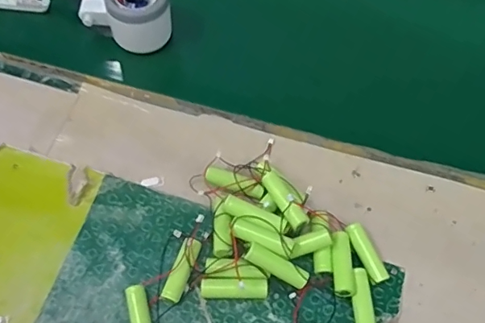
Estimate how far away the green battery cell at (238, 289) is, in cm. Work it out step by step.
Endpoints: (199, 289), (268, 289)
Real size ≈ 5.1 cm
Size in the image = 268 − 199 = 69 px
Focal length ≈ 480 px
Distance from the camera = focal length × real size ÷ size in the image = 480 × 5.1 ÷ 69 = 35.5 cm
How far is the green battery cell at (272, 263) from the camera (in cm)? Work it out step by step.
Endpoints: (247, 250), (307, 283)
Real size ≈ 5.0 cm
Size in the image = √((307 − 247)² + (283 − 250)²) = 68 px
Distance from the camera = focal length × real size ÷ size in the image = 480 × 5.0 ÷ 68 = 35.3 cm
